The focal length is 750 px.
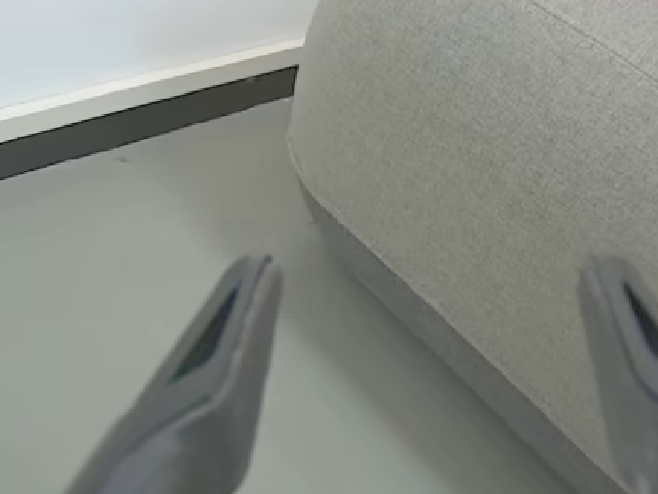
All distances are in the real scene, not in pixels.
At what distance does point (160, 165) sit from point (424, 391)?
34.8 cm

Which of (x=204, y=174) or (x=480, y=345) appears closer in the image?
(x=480, y=345)

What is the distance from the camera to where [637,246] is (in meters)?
0.383

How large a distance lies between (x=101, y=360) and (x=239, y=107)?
361 mm

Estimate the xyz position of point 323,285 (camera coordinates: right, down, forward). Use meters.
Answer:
(-0.004, 0.035, 0.682)

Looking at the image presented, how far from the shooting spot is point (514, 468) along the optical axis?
1.886 ft

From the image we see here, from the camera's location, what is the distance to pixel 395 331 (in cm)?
65.6

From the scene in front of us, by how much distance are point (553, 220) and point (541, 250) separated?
0.022m

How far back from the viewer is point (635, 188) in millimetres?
379

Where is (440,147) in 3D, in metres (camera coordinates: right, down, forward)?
(0.071, -0.063, 0.464)

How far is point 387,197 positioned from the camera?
521mm

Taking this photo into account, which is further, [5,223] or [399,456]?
[5,223]

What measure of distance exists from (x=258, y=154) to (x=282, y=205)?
0.081 m

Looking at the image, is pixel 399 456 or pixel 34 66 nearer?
pixel 399 456

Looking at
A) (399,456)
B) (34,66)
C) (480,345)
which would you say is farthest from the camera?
(34,66)

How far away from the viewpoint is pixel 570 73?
40.0 cm

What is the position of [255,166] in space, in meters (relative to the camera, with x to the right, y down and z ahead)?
(-0.075, -0.084, 0.782)

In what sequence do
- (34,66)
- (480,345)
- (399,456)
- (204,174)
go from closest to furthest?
1. (480,345)
2. (399,456)
3. (34,66)
4. (204,174)

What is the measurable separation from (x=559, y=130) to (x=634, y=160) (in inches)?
1.81

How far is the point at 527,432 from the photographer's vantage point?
520 millimetres

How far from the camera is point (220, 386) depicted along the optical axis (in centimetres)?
8.6

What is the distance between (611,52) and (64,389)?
1.445ft

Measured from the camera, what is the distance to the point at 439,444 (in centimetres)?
58.2
